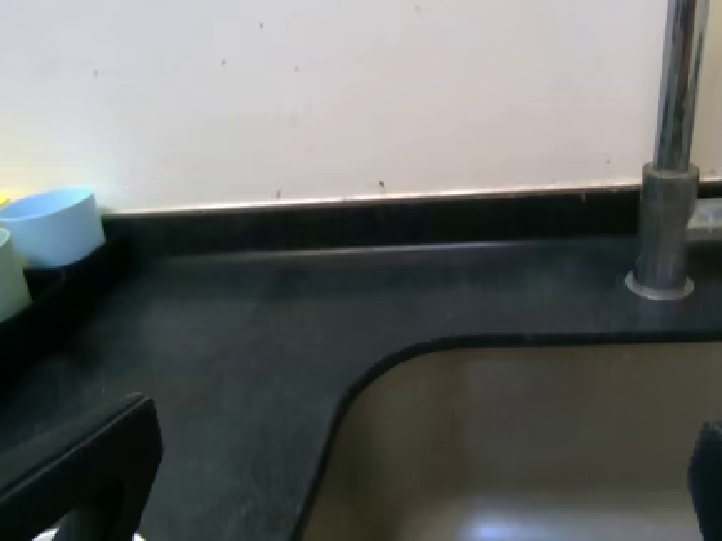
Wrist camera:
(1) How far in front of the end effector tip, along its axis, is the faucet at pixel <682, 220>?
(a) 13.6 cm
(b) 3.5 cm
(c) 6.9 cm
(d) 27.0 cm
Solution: (d) 27.0 cm
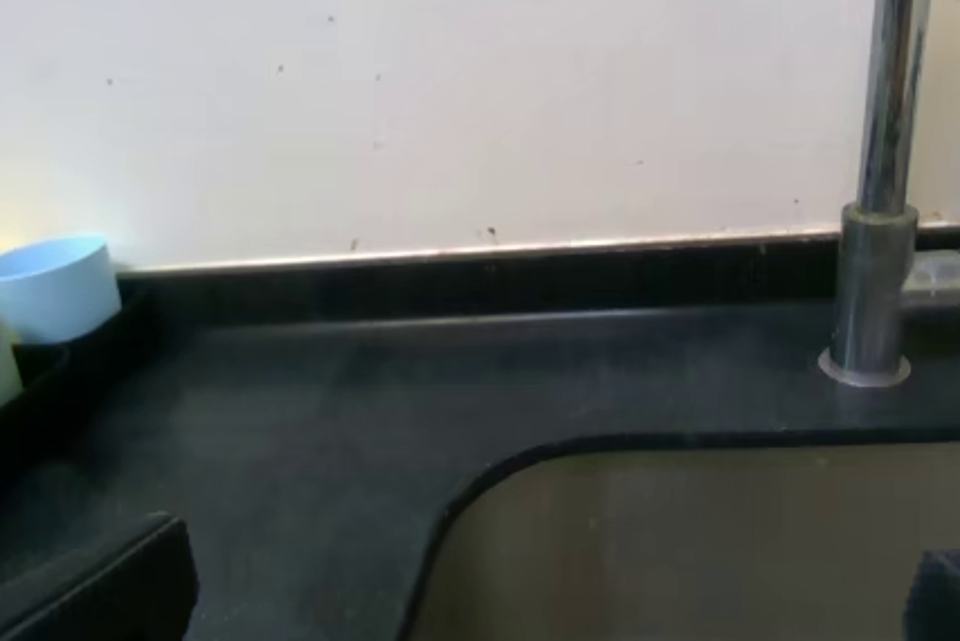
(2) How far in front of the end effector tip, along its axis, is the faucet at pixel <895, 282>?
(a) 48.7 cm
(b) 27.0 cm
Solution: (b) 27.0 cm
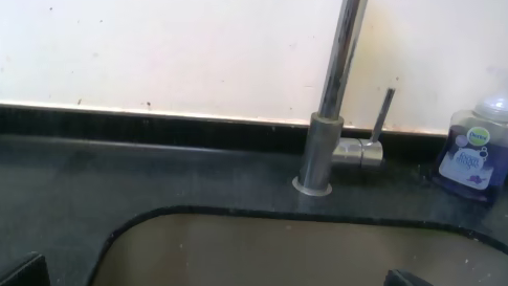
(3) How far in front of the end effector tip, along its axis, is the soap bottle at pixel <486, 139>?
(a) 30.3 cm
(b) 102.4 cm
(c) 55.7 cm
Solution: (a) 30.3 cm
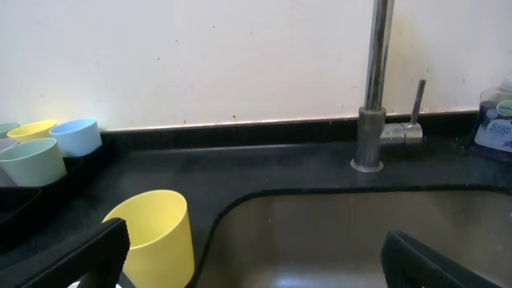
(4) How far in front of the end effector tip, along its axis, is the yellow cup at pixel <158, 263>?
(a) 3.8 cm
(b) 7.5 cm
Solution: (b) 7.5 cm
